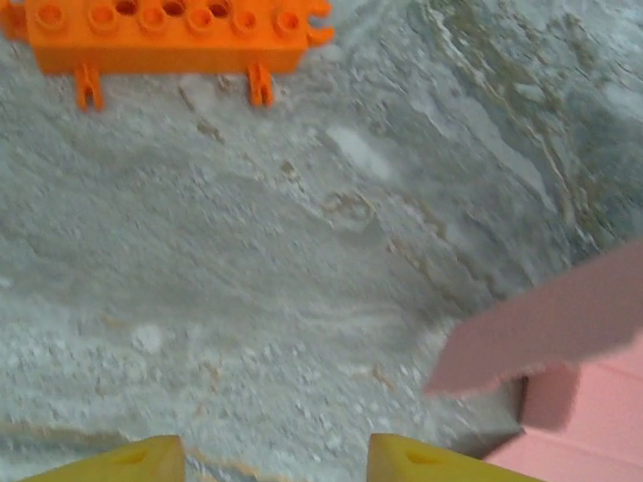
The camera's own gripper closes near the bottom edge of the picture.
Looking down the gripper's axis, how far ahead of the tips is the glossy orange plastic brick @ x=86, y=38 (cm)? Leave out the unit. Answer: 10.4
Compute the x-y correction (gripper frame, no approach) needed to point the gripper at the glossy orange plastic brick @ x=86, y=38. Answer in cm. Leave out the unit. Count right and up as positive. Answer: (-6.3, 8.0)
